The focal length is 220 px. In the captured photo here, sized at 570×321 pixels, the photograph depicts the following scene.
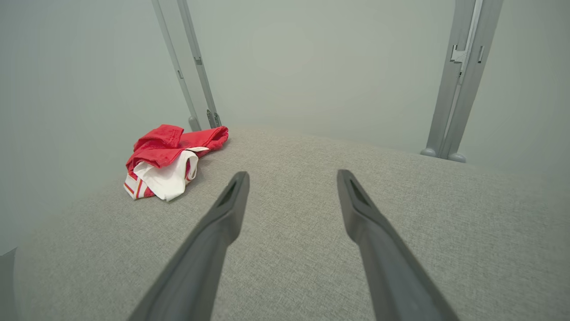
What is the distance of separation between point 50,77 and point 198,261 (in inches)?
38.89

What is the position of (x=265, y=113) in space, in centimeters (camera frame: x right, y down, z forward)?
(-8.1, -19.4, 93.5)

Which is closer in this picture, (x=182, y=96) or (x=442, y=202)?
(x=442, y=202)

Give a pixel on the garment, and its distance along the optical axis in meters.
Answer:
[167, 161], 0.355 meters

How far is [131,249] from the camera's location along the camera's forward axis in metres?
0.257

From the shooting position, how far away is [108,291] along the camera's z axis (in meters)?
0.219

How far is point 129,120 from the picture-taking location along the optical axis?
0.870m

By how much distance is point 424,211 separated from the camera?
0.798ft

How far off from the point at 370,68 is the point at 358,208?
2.048 feet

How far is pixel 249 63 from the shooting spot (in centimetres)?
86.2

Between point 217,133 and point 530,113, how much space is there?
67.3cm

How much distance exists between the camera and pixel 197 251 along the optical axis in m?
0.066

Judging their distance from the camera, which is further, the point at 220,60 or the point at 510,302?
the point at 220,60

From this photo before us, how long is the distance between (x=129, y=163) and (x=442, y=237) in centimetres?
46.9

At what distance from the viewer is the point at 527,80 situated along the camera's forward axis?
42.7 cm

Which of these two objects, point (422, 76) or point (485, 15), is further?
point (422, 76)

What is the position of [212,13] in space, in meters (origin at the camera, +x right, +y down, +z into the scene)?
(-0.286, -0.579, 0.857)

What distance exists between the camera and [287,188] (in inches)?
12.01
